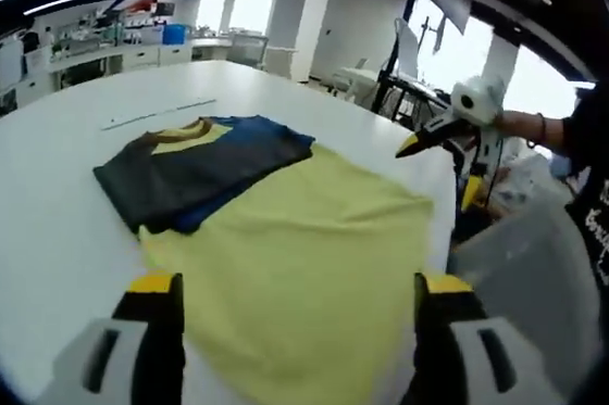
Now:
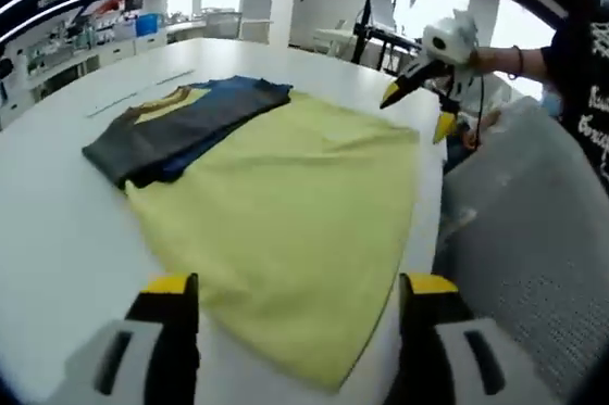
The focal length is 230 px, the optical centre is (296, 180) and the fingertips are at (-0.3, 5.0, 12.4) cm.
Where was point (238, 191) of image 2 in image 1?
[254, 257]
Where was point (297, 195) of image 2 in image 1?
[310, 268]
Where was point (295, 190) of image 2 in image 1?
[309, 262]
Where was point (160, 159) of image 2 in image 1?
[177, 208]
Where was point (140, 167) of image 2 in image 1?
[156, 214]
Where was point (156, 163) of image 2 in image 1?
[172, 212]
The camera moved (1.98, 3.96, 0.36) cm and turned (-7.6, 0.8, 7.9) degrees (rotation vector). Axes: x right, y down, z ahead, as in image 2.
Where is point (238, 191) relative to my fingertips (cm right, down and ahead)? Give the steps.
In image 1: (254, 257)
Lens distortion: too large to triangulate
Estimated depth ≈ 20.9 cm
Right of the camera = (x − centre x) × depth / focal length = (238 − 296) × 20.9 / 230 = -5.3 cm
Down from the camera = (y − centre y) × depth / focal length = (191 − 180) × 20.9 / 230 = 1.0 cm
From the fingertips = (right, down, depth) − fingertips = (-5.3, 1.0, 20.9) − (-0.3, 5.0, 12.4) = (-5.0, -4.0, 8.5) cm
Between the fingers? no
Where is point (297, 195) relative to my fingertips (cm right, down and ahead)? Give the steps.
In image 1: (310, 268)
Lens distortion: too large to triangulate
Estimated depth ≈ 21.4 cm
Right of the camera = (x − centre x) × depth / focal length = (297 − 296) × 21.4 / 230 = 0.1 cm
Down from the camera = (y − centre y) × depth / focal length = (195 − 180) × 21.4 / 230 = 1.4 cm
From the fingertips = (right, down, depth) − fingertips = (0.1, 1.4, 21.4) − (-0.3, 5.0, 12.4) = (0.4, -3.6, 9.0) cm
Between the fingers? no
